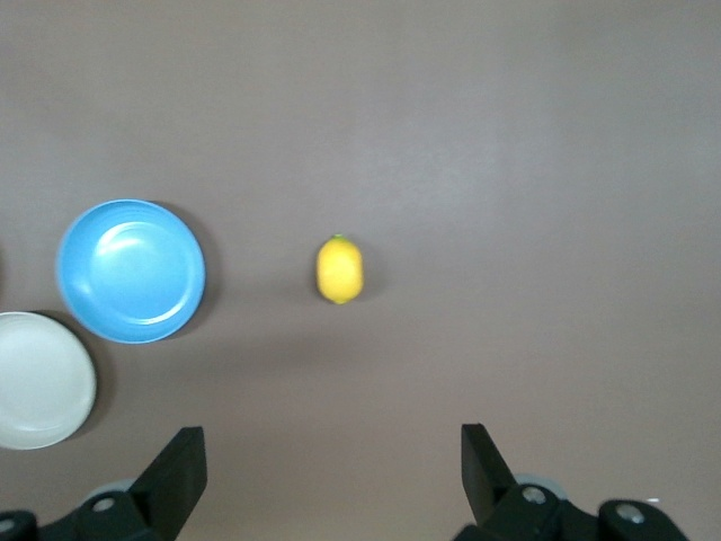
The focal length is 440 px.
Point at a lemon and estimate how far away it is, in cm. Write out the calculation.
Pixel: (339, 271)
Edges: (339, 234), (339, 303)
Apparent size = 303 − 234 = 69 px
Actual size ≈ 9.0 cm
Distance from the camera = focal length × actual size / apparent size = 440 × 9.0 / 69 = 57.4 cm
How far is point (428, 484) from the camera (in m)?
0.649
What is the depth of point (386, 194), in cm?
60.3
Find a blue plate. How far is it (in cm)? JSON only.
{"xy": [133, 271], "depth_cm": 60.6}
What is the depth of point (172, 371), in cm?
63.0
